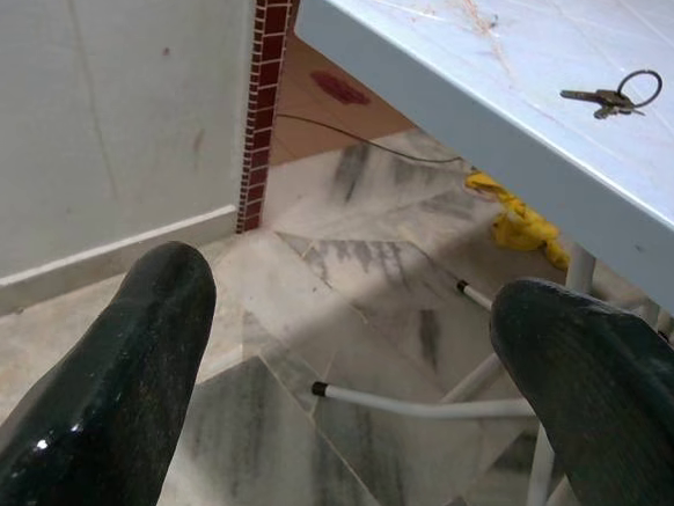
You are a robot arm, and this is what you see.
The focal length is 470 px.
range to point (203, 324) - 0.094 meters
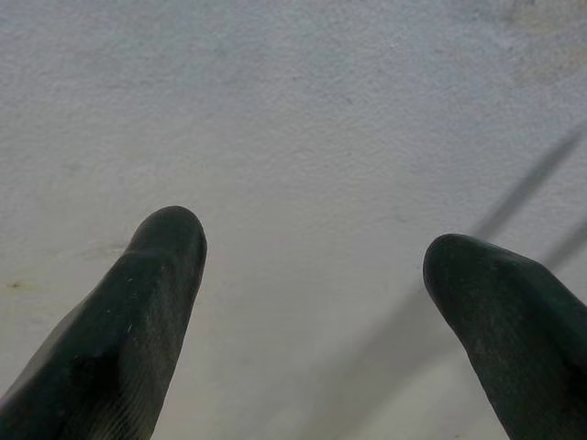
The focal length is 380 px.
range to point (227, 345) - 0.308 meters
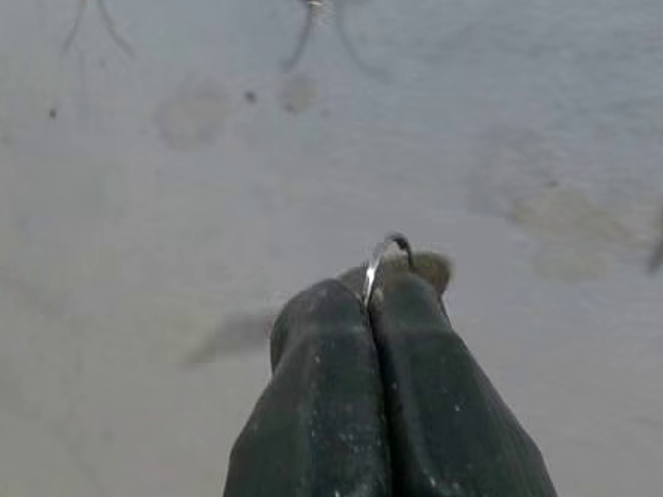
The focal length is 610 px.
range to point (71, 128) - 0.549 meters
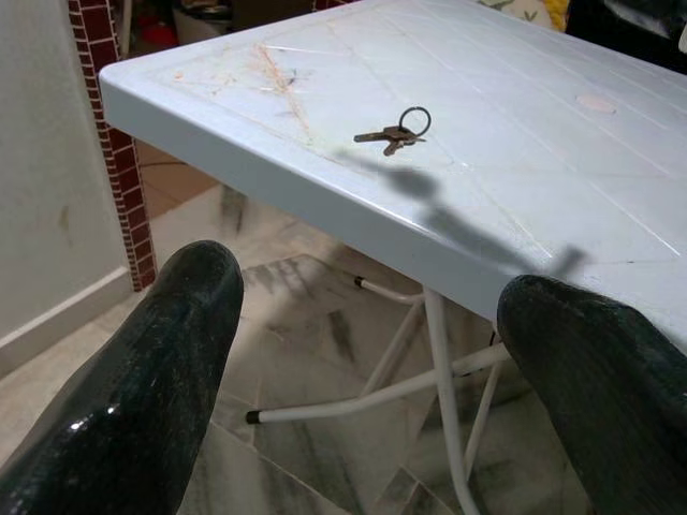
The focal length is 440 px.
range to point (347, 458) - 0.878 meters
